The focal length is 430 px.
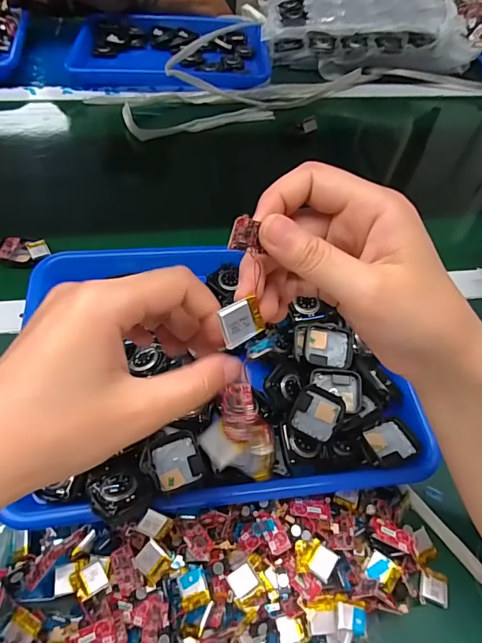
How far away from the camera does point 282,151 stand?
2.272ft

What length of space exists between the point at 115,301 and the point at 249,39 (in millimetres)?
844

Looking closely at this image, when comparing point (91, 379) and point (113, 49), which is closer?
point (91, 379)

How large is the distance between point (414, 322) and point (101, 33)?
2.700ft

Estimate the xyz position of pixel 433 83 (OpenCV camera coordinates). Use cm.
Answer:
(32.6, -40.3, 72.8)

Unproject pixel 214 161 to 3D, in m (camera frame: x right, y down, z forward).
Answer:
(-0.044, -0.261, 0.701)

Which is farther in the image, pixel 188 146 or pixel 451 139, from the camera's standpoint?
pixel 451 139

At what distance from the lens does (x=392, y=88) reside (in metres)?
0.742

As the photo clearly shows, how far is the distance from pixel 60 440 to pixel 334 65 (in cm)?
79.2

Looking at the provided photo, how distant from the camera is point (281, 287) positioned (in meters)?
0.218

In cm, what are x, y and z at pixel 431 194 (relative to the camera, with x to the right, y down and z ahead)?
(82.2, -55.0, 186.0)

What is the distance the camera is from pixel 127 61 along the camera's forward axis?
0.753 metres

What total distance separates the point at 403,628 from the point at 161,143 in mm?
666

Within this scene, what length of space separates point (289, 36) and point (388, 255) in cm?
70.1

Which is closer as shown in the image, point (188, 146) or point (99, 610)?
point (99, 610)

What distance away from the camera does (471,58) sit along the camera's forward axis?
0.733 m

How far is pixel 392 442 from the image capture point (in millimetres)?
337

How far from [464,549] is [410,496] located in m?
0.050

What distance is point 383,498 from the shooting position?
339 mm

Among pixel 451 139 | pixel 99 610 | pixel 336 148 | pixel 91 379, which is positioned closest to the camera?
pixel 91 379

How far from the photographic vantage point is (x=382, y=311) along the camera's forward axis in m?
0.182

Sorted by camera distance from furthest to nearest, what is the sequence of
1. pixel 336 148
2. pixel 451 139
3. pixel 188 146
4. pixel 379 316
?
pixel 336 148 > pixel 451 139 > pixel 188 146 > pixel 379 316

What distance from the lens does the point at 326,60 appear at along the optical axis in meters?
0.735
